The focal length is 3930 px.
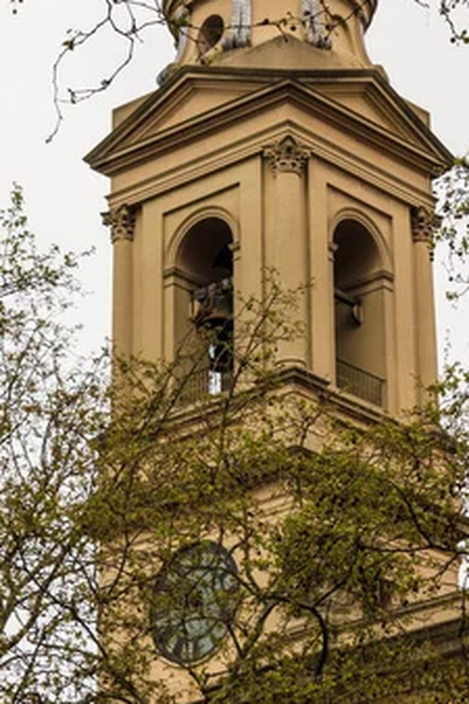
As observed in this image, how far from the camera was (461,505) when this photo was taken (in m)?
26.7

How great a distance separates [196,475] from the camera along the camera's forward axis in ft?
116

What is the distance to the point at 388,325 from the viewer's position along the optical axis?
61.2 meters

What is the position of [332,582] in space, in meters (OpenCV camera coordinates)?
(0.78, 1.83, 31.19)

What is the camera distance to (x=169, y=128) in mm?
63546

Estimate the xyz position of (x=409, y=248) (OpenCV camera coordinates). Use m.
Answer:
(2.83, -1.67, 63.55)

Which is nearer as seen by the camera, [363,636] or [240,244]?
[363,636]

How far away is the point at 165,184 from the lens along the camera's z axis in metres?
63.2

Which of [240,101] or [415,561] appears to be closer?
[415,561]

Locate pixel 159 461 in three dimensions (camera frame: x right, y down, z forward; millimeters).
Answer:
(-688, 1004, 36095)

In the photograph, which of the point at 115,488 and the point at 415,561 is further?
the point at 115,488

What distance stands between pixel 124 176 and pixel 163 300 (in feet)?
13.2

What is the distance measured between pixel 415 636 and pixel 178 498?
8.30 ft

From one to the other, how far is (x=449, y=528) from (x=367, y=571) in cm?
186

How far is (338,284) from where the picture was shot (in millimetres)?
63326

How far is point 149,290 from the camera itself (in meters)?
61.9

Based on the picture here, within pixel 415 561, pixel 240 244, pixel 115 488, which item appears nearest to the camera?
pixel 415 561

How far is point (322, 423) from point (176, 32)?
121 ft

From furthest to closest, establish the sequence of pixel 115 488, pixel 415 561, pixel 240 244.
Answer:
pixel 240 244 → pixel 115 488 → pixel 415 561

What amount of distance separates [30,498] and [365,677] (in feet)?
11.0

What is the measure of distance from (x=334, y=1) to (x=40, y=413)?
30.4 meters

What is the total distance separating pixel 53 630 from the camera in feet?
106

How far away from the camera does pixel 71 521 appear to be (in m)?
33.1
